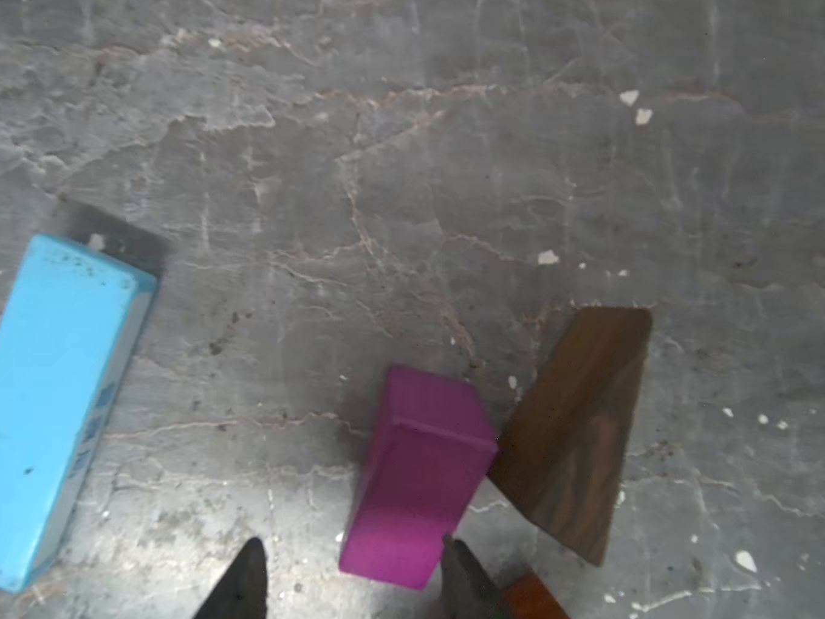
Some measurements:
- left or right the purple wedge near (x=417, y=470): right
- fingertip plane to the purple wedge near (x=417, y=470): 16 millimetres
